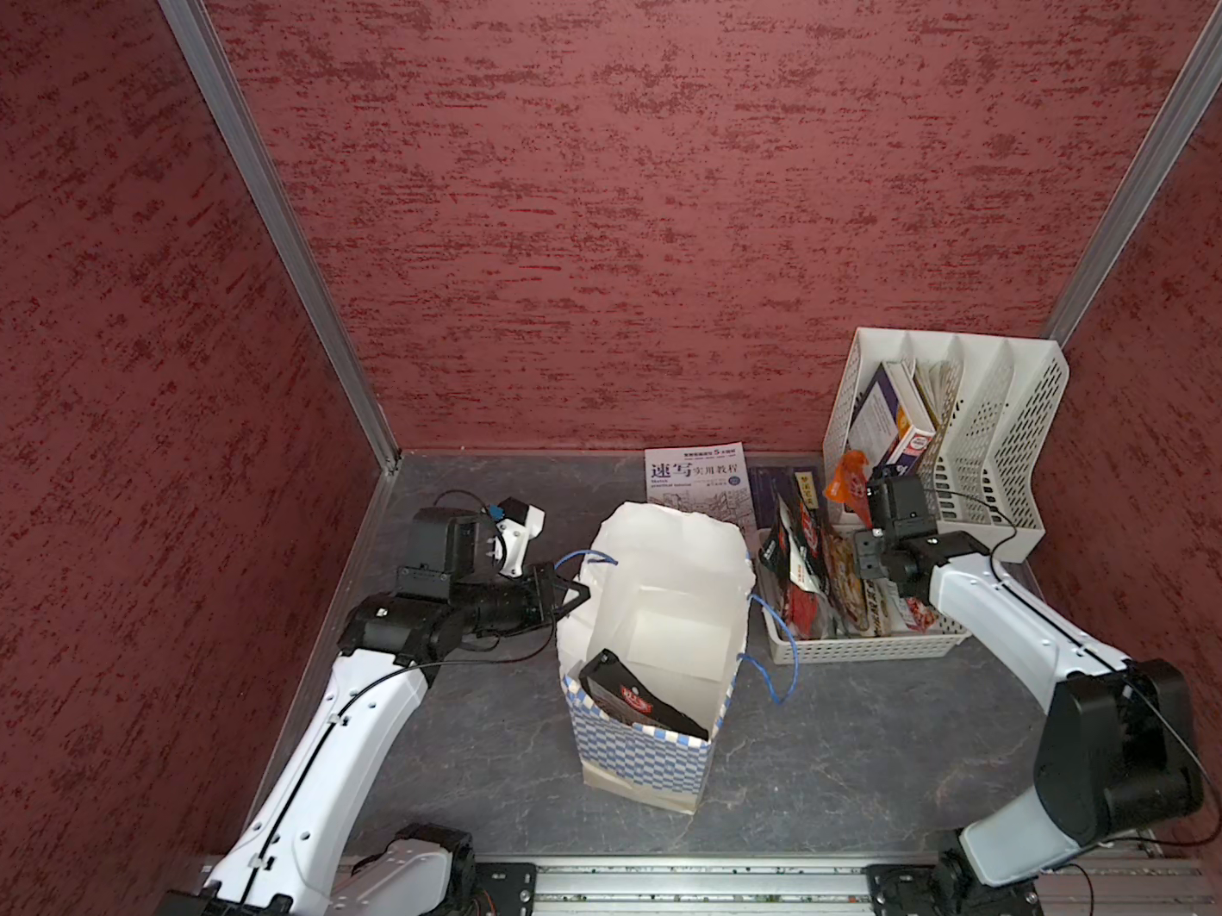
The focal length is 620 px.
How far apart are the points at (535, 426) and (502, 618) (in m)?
0.649
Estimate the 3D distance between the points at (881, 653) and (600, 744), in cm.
46.3
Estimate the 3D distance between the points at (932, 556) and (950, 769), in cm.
40.3
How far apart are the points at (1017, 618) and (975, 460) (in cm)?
65.2
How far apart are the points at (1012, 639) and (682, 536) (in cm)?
39.5
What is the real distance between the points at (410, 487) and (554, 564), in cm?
64.7
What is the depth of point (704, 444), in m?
1.236
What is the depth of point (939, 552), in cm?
63.8
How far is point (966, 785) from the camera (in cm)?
84.4
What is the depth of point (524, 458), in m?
1.230
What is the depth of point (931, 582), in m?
0.631
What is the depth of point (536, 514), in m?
0.711
